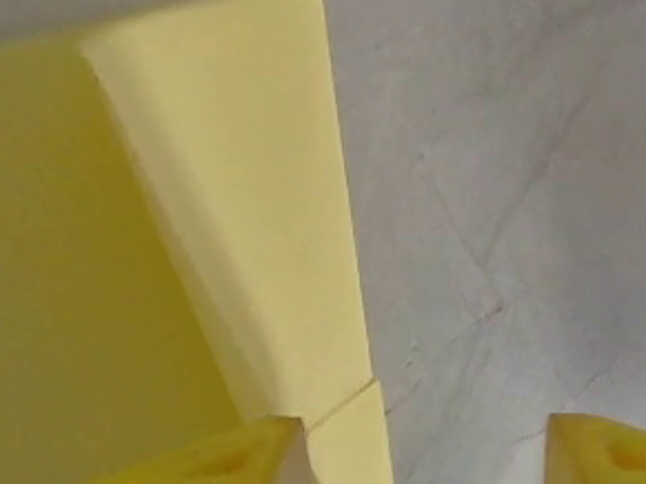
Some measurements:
- For the paper located at 54,263 and the surface at 442,422, whose distance to the camera is larger?
= surface at 442,422
- Quick check: how far is the paper located at 54,263 from the surface at 442,422? Answer in cm. Number only.
= 12.2
- How far away does the surface at 167,323 sit from the point where this was shot? Answer in cm. Number only.
= 16.9
- I want to know how far the surface at 584,21 is from the camera. Answer in cm. Number only.
= 24.5
- Tell me the distance between the camera and the surface at 145,371. Answer in cm. Number only.
= 16.8
- Tell me how far into the scene the surface at 316,449 sits, measured from the camera. Answer in cm. Number only.
= 20.3
- Is the surface at 449,145 nearer than 50 cm to the camera or not?
= Yes
- What distance separates the surface at 505,47 from the camera? Answer in cm. Number only.
= 22.2
